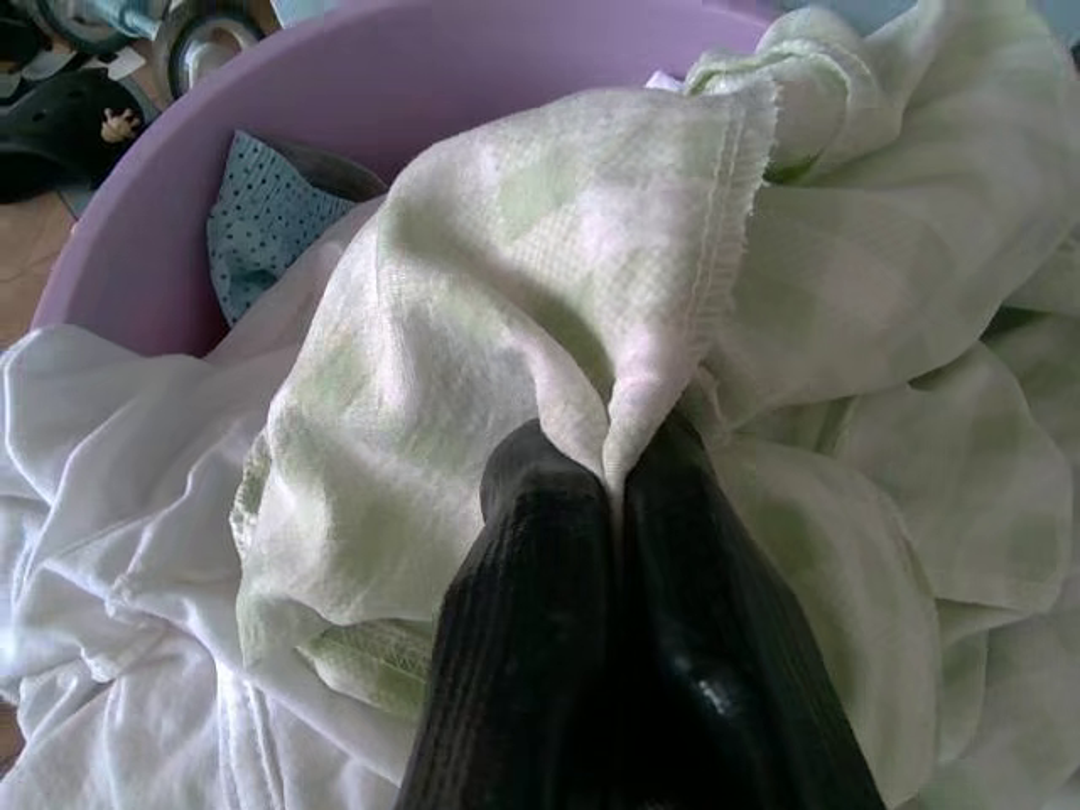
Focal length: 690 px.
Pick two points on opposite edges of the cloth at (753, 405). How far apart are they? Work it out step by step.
Actual size ~ 14.9 cm
Endpoints: (272, 405), (1028, 405)
Apparent size = 1028 - 272 = 756 px
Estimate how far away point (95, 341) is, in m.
0.20
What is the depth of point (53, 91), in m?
0.95
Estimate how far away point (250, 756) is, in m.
0.12
